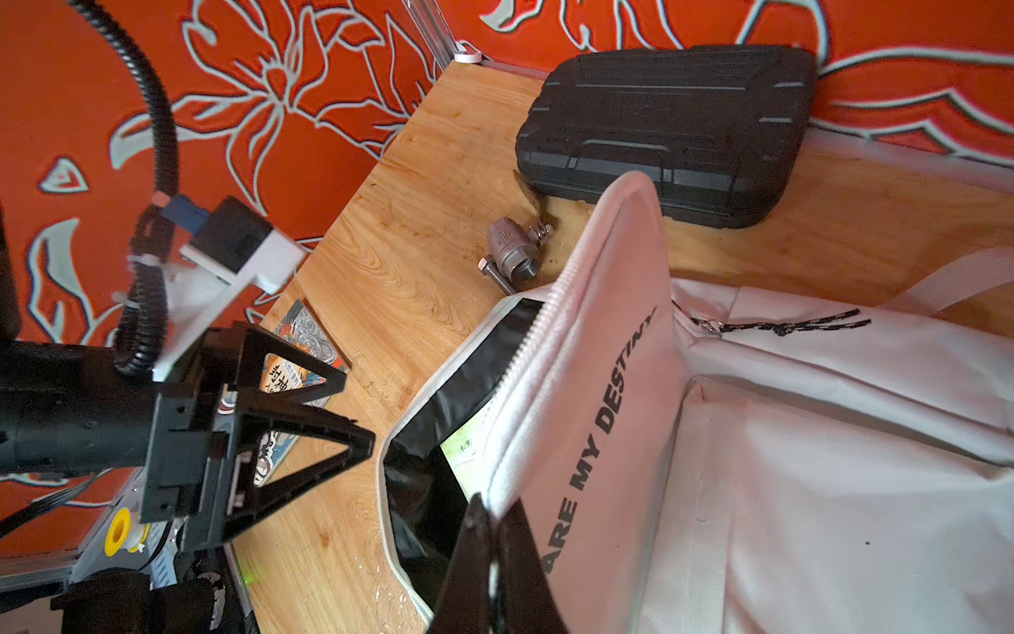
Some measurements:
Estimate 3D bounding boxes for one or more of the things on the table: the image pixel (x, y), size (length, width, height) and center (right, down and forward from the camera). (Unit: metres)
metal valve: [514, 258]; [0.079, 0.059, 0.043]; [0.010, -0.068, 0.392] m

